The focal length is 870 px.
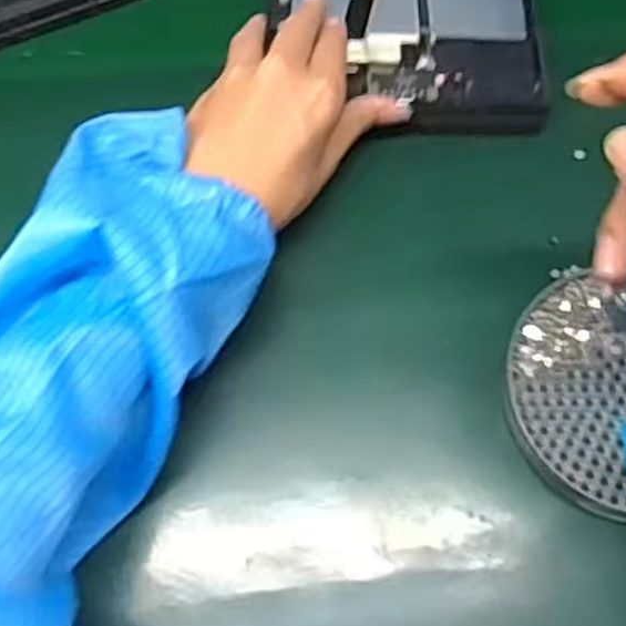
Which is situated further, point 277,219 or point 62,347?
point 277,219

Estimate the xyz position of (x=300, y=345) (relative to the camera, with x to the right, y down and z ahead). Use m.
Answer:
(-0.006, 0.015, 0.435)

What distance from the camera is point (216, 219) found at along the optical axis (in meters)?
0.37

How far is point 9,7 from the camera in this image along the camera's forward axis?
494 millimetres

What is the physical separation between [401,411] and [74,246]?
0.18 metres

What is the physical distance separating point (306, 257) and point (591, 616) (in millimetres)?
209

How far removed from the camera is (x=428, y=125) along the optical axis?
458 mm

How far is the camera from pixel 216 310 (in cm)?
37.2

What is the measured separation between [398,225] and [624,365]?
12.9 cm

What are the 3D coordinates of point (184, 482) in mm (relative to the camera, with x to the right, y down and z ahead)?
(-60, 77, 416)

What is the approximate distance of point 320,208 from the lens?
455 millimetres

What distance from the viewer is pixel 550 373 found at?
0.42 m

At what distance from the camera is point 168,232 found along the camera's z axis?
34.7cm

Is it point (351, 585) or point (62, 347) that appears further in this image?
point (351, 585)

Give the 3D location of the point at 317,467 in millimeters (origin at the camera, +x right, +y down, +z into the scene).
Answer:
(2, 71, 419)

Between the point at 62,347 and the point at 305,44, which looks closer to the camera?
the point at 62,347

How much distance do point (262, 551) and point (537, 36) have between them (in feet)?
1.01

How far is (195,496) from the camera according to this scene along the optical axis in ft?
1.36

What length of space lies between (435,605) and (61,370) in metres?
0.20

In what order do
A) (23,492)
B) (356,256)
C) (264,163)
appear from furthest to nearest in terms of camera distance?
(356,256) > (264,163) > (23,492)

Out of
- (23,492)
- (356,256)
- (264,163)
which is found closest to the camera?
(23,492)

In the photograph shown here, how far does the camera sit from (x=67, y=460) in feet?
1.06

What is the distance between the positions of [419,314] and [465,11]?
17.6cm
